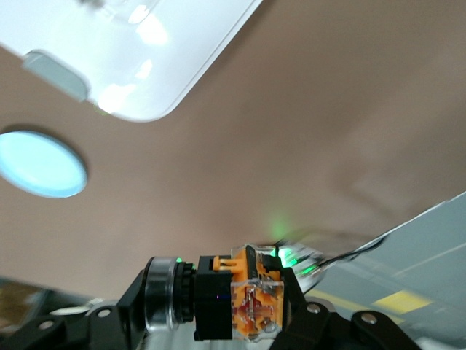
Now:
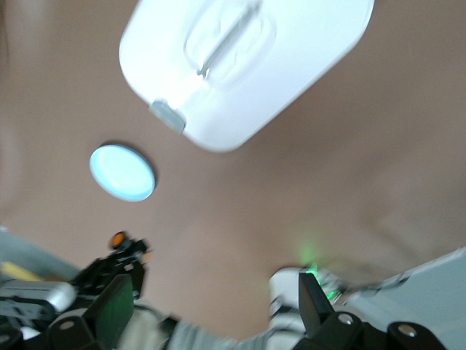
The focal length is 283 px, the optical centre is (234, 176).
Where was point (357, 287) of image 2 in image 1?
[333, 258]
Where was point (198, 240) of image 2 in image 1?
[153, 231]
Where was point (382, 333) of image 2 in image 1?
on the gripper
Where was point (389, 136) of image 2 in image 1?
[363, 81]
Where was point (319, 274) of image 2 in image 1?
[293, 250]
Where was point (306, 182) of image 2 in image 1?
[268, 149]
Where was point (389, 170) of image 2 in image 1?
[363, 124]
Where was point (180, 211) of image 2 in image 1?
[124, 202]
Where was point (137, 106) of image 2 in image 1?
[32, 73]
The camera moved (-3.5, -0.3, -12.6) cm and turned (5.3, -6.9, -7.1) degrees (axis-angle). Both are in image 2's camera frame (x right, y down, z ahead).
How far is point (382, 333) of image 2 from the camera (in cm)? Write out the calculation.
In image 1: it moves with the camera, so can't triangulate
Depth ~ 10.3 cm
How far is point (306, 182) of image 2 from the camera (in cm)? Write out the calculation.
In image 1: (268, 149)
Lens distortion: small
Corrected for the turn = (268, 149) rotated by (-5.3, 6.9, 7.1) degrees = (305, 182)
Shift in x = 305 - 306 = -1 px, too small to triangulate
Depth ~ 68.1 cm
